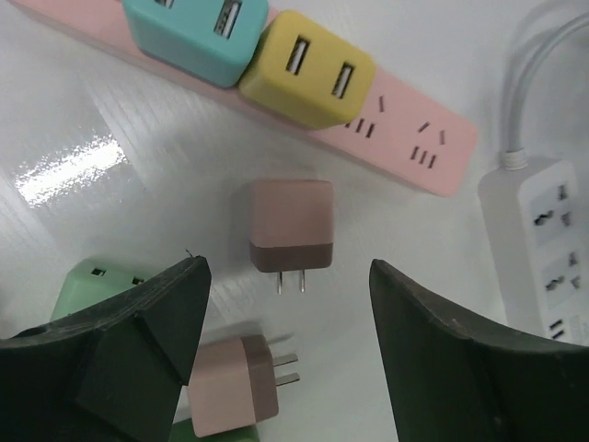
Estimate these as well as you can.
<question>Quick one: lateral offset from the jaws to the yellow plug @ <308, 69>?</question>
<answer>0.8 centimetres right.</answer>
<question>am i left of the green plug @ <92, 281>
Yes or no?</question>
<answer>No.</answer>
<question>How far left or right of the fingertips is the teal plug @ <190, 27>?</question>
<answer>2.8 centimetres left.</answer>
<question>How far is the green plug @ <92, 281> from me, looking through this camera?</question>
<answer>15.6 centimetres.</answer>
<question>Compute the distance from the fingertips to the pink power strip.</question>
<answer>9.3 centimetres.</answer>
